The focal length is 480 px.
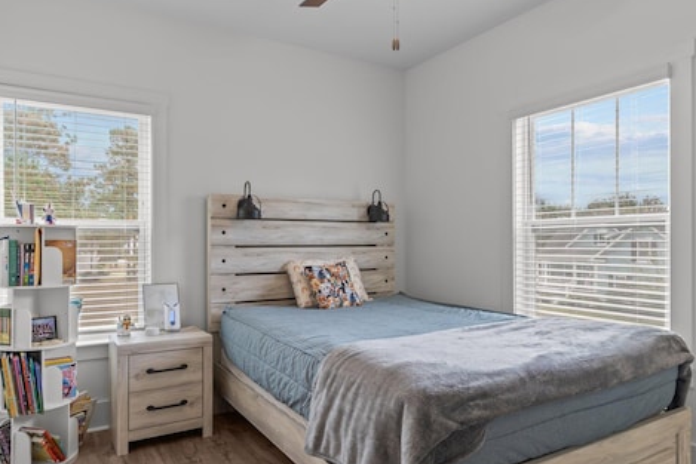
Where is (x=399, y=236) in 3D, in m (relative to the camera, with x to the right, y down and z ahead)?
(0.45, 0.04, 4.42)

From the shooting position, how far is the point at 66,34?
292 centimetres

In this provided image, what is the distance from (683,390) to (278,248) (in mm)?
2473

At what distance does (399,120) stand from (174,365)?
289 centimetres

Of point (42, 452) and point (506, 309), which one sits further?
point (506, 309)

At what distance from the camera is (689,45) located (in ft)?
8.70

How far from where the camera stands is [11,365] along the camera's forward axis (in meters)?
2.31

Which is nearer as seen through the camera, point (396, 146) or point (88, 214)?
point (88, 214)

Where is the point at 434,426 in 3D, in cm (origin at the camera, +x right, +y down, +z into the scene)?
(25, 56, 141)

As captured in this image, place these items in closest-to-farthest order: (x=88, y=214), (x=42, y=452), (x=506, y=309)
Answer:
(x=42, y=452) → (x=88, y=214) → (x=506, y=309)

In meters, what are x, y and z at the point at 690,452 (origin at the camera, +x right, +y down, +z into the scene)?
(1.65, 1.08, 2.47)

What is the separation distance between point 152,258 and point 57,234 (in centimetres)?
72

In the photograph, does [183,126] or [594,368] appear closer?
[594,368]

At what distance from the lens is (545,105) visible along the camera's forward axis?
10.8ft

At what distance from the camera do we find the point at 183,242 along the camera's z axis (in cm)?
329

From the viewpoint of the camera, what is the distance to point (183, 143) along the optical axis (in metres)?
3.33

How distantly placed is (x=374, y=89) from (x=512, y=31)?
1.21 meters

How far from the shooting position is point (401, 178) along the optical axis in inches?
176

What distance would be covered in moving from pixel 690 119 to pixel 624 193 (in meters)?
0.49

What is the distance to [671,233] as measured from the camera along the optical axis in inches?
106

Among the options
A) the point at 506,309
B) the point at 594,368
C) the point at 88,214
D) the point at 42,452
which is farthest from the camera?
the point at 506,309

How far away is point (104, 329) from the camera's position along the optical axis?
300cm

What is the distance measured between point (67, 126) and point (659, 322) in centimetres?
364
